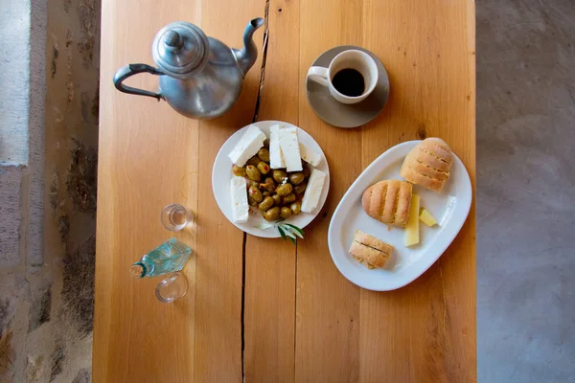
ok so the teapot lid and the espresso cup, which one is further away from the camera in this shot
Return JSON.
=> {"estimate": "espresso cup"}
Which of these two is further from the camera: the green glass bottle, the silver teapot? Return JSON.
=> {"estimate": "green glass bottle"}
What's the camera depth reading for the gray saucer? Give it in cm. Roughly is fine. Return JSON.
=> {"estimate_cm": 63}
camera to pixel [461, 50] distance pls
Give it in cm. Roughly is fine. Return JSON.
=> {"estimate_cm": 63}
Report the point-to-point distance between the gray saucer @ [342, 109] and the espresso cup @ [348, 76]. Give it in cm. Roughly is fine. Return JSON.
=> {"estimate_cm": 5}
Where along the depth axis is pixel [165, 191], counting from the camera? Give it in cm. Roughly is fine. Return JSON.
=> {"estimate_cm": 65}
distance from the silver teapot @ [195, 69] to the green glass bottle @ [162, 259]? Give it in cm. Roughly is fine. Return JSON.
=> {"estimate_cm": 31}
